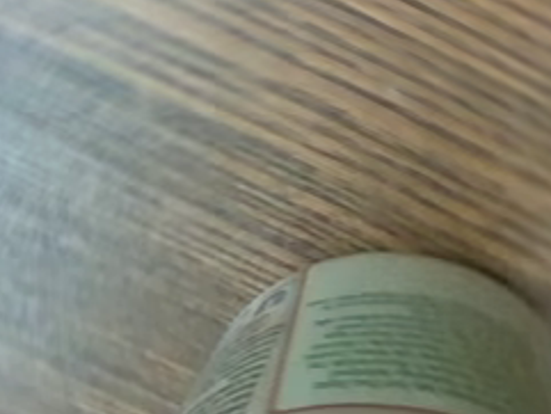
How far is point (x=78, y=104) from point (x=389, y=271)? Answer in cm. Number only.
6.0
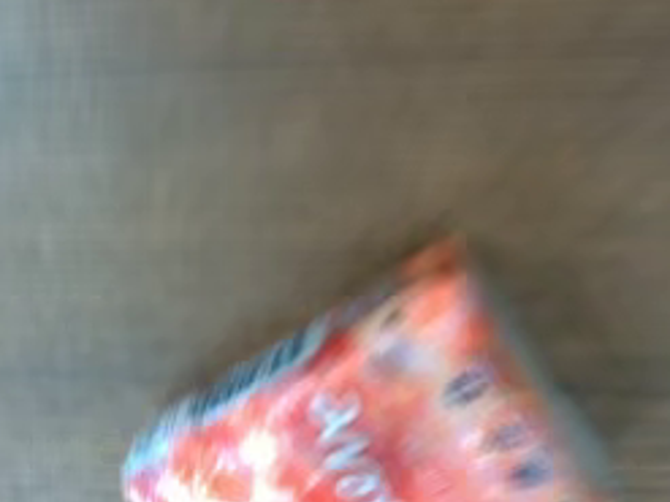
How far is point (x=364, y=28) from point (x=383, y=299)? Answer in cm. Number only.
4.8
